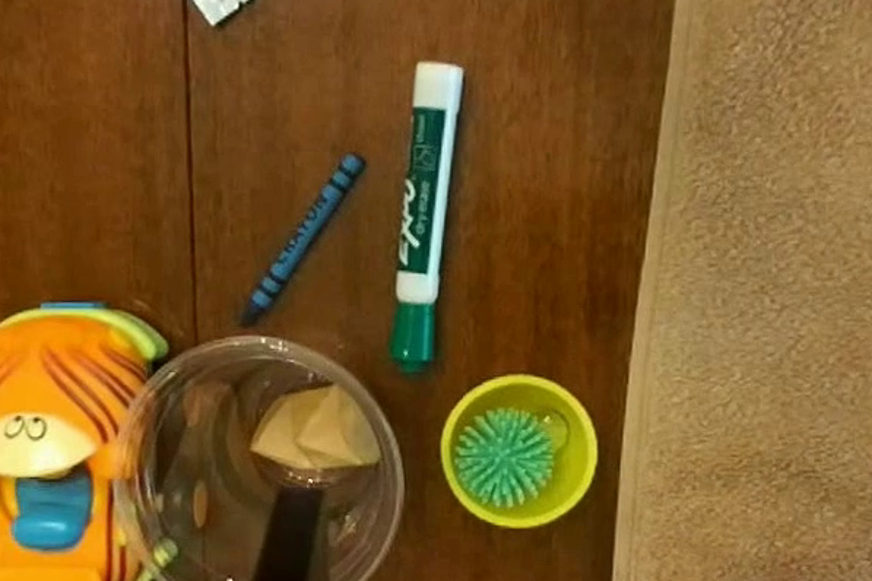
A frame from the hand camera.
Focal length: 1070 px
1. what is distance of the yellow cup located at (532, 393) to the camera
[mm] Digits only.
408
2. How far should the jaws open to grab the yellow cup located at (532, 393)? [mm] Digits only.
59
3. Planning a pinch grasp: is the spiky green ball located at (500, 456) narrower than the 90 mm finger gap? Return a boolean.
True
